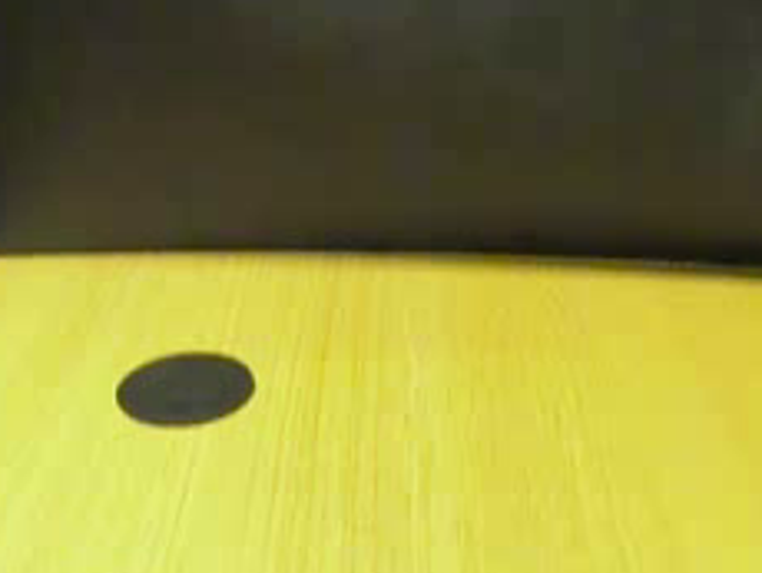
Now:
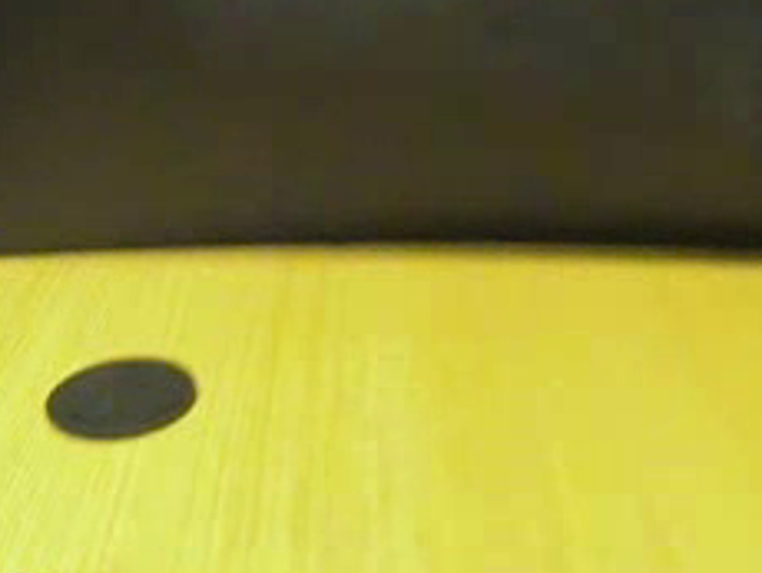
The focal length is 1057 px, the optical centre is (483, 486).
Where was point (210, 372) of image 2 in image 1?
[264, 367]
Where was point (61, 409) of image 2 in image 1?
[128, 397]
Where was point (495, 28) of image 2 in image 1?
[532, 59]
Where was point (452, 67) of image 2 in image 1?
[491, 94]
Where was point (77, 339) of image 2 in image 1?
[140, 333]
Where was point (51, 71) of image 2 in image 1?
[120, 85]
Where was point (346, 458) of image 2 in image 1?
[389, 450]
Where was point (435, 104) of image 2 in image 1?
[475, 127]
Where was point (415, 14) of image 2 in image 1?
[459, 45]
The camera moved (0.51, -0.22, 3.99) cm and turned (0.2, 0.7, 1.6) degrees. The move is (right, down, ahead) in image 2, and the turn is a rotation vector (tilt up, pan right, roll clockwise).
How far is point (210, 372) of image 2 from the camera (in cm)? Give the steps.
Match in image 1: (264, 367)
Lens distortion: too large to triangulate
Depth by eye ≈ 36.9 cm
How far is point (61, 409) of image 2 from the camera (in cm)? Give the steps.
Match in image 1: (128, 397)
Lens distortion: too large to triangulate
Depth by eye ≈ 34.5 cm
